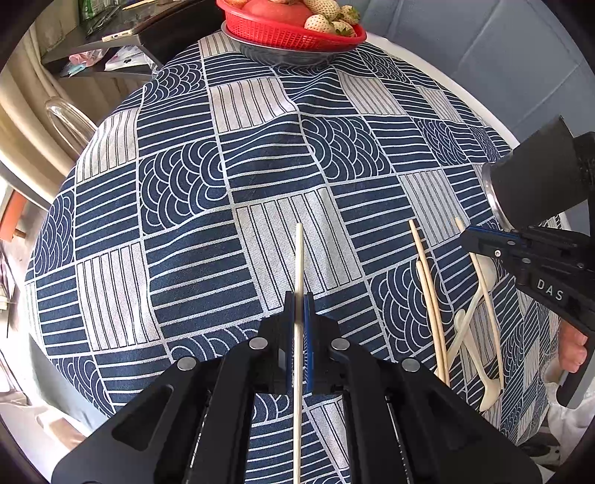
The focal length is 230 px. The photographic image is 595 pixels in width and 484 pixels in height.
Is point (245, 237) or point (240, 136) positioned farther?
point (240, 136)

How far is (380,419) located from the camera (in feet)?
0.14

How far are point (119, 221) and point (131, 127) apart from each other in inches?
3.85

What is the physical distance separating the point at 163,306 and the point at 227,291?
4.6 centimetres

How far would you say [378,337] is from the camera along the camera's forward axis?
0.15m

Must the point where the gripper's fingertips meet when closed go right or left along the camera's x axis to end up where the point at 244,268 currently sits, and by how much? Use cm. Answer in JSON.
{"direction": "left", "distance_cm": 3.4}

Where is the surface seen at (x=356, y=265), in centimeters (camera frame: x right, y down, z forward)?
(4.3, 1.7, 16.1)

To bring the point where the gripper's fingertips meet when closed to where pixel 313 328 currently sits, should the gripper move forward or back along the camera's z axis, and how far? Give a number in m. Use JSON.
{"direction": "back", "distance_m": 0.042}

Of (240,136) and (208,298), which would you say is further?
(240,136)

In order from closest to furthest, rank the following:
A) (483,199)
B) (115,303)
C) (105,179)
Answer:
(115,303), (105,179), (483,199)

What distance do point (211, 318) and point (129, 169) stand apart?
142 mm

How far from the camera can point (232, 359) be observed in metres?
0.07

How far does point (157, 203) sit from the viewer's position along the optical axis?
14.7cm

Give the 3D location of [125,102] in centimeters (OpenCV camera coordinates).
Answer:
(-19.2, -15.6, 16.6)

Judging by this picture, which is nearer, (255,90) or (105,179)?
(105,179)

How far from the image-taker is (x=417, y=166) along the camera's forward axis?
0.20 meters

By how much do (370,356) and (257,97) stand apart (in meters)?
0.23

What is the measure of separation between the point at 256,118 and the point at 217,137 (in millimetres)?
40

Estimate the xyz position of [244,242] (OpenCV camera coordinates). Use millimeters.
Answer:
(-35, 0, 152)

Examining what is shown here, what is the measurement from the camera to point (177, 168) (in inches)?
6.17

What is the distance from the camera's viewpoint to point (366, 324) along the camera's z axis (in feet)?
0.49

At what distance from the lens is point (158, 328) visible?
0.12m

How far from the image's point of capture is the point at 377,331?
0.15m

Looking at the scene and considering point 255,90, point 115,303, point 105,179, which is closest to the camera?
point 115,303

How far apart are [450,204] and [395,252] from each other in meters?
0.10

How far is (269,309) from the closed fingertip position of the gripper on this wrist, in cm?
2.3

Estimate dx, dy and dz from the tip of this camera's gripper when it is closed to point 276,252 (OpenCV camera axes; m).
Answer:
(-0.013, -0.028, 0.023)
